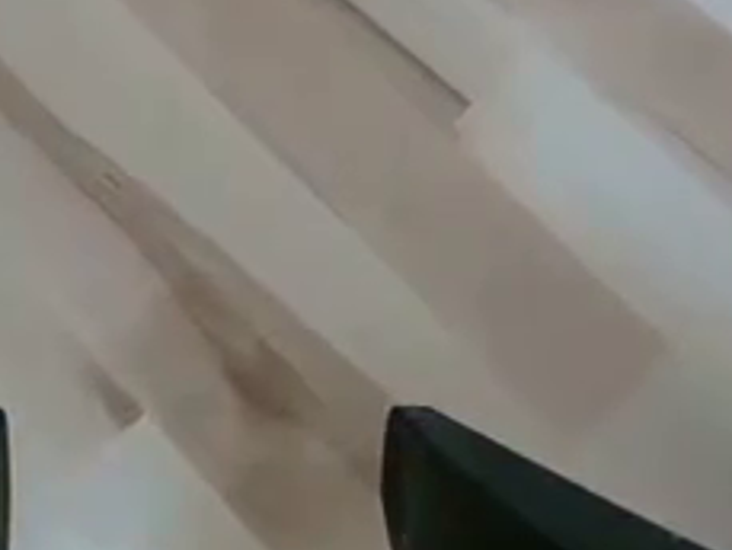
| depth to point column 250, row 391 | 32.9 centimeters. |
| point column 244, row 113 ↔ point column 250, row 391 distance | 9.3 centimeters. |
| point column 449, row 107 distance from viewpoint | 35.4 centimeters. |
